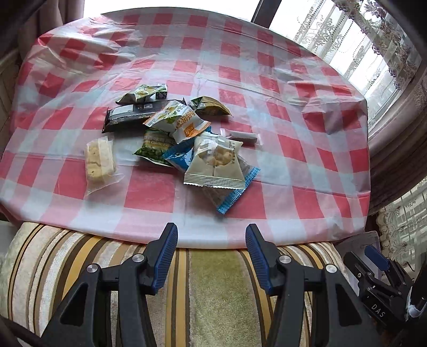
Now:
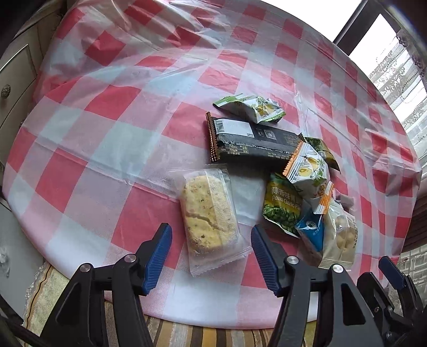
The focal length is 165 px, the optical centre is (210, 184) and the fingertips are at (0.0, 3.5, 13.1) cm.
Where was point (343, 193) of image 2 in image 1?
[237, 131]
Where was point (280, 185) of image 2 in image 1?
[151, 133]
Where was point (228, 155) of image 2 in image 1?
[110, 126]
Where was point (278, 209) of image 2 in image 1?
[144, 147]
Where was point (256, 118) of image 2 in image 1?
[136, 98]
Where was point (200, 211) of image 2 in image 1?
[93, 159]
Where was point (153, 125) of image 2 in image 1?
[78, 125]
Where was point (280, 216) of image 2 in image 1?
[147, 152]
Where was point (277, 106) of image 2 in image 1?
[159, 85]
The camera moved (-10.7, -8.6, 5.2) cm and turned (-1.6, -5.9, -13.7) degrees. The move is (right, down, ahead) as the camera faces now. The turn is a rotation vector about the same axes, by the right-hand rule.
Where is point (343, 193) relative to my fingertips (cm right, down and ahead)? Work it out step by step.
In image 1: (237, 131)
Lens distortion: too large to triangulate
Depth ≈ 19.5 cm
Right of the camera ≈ 20.6 cm
Down from the camera ≈ 1.4 cm
Offset = (right, down, depth) − fingertips = (20.6, 1.4, 19.5) − (0.0, 3.5, 13.1) = (20.6, -2.1, 6.4) cm
Is that point where the fingertips would close? no
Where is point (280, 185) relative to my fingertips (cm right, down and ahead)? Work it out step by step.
In image 1: (151, 133)
Lens distortion: too large to triangulate
Depth ≈ 15.0 cm
Right of the camera ≈ 6.8 cm
Down from the camera ≈ 0.0 cm
Offset = (right, down, depth) − fingertips = (6.8, 0.0, 15.0) − (0.0, 3.5, 13.1) = (6.8, -3.5, 1.9) cm
Is that point where the fingertips would close? no
